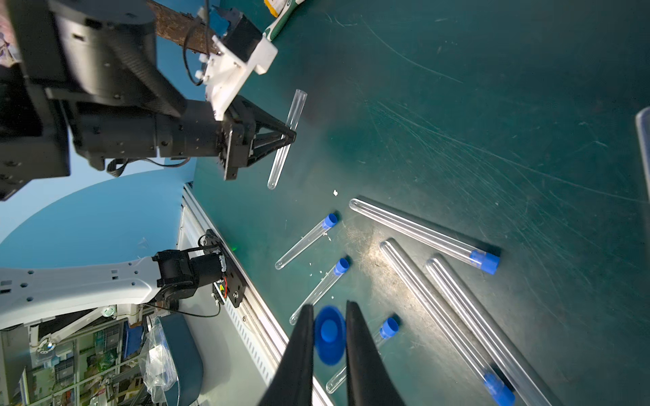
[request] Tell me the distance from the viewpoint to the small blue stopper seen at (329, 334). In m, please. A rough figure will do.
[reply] 0.08 m
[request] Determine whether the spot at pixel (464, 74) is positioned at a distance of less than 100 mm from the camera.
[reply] no
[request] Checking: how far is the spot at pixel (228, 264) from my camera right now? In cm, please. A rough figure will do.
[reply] 52 cm
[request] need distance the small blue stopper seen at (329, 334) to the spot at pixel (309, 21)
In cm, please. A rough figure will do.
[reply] 39 cm
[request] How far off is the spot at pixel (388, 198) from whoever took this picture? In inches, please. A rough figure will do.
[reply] 11 in
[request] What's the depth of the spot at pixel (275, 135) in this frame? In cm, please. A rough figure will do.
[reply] 28 cm
